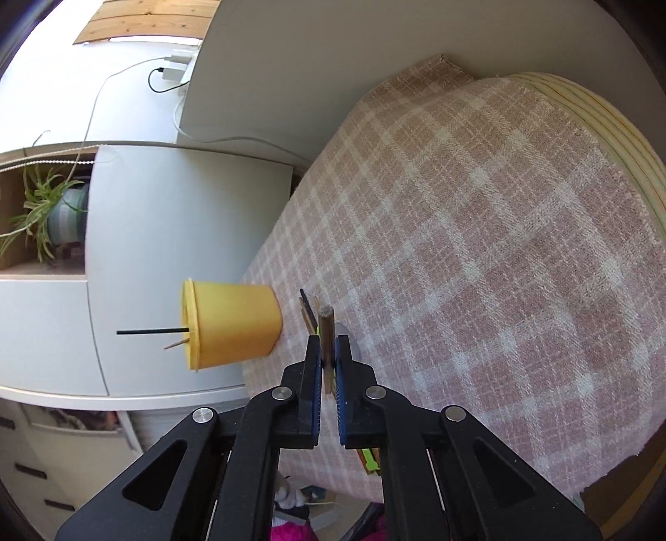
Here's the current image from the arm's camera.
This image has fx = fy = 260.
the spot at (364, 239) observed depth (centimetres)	23.9
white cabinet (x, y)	(158, 250)
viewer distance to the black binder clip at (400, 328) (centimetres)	black binder clip not visible
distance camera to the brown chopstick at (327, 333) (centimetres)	10.6
